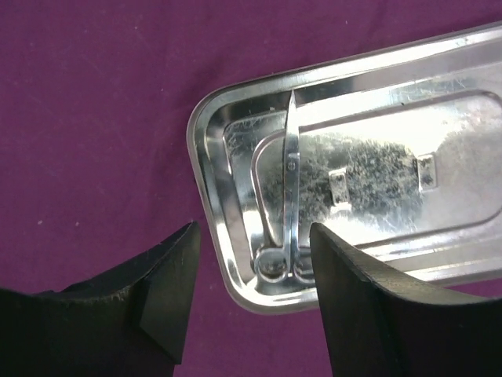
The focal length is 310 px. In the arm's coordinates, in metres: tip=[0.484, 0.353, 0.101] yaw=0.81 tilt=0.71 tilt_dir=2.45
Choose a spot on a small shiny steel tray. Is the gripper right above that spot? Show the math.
Small shiny steel tray: pixel (439, 118)
Where the gripper would land: (261, 202)
Offset right in the image: about 0.116 m
Offset up in the image: about 0.058 m
Image right, in the arm's axes = (cos(yaw), sin(yaw)) = (cos(0.81), sin(0.81)) = (0.689, 0.724)
Image up, in the arm's axes = (-sin(yaw), cos(yaw)) = (-0.724, 0.689)
Move = offset right * image right + offset up * image up = 0.116 * (0.689, 0.724) + 0.058 * (-0.724, 0.689) = (0.038, 0.124) m
Goal = tip + move = (0.484, 0.353) + (0.038, 0.124) = (0.522, 0.477) m
Length of the move = sqrt(0.038^2 + 0.124^2) = 0.130 m
Lined up (within 0.02 m)? 0.130 >= 0.02, so no
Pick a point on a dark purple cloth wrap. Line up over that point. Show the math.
Dark purple cloth wrap: pixel (94, 118)
Where the gripper would land: (261, 202)
Offset right in the image: about -0.114 m
Offset up in the image: about 0.057 m
Image right, in the arm's axes = (cos(yaw), sin(yaw)) = (cos(0.81), sin(0.81)) = (0.689, 0.724)
Image up, in the arm's axes = (-sin(yaw), cos(yaw)) = (-0.724, 0.689)
Move = offset right * image right + offset up * image up = -0.114 * (0.689, 0.724) + 0.057 * (-0.724, 0.689) = (-0.120, -0.043) m
Goal = tip + move = (0.484, 0.353) + (-0.120, -0.043) = (0.364, 0.310) m
Length of the move = sqrt((-0.120)^2 + (-0.043)^2) = 0.127 m
Lined up already (within 0.02 m)? 0.127 >= 0.02, so no
